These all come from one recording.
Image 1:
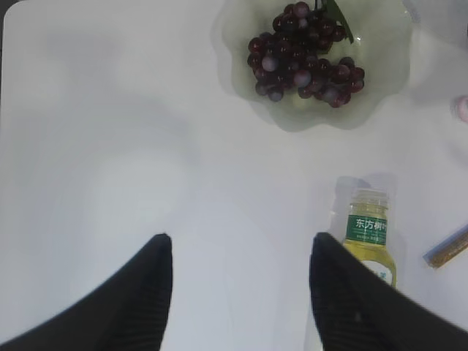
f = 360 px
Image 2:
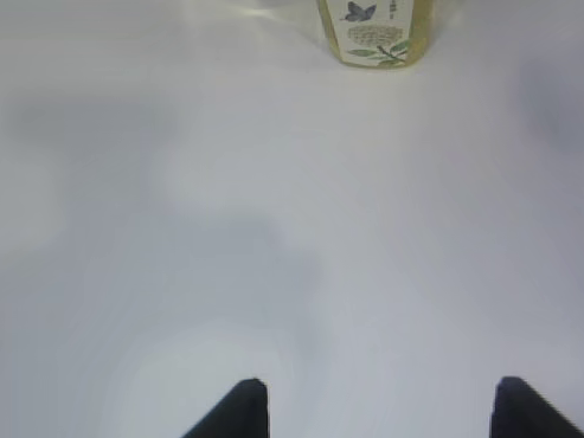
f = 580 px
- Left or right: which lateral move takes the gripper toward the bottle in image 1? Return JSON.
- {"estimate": "right"}
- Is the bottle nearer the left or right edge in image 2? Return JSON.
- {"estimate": "right"}
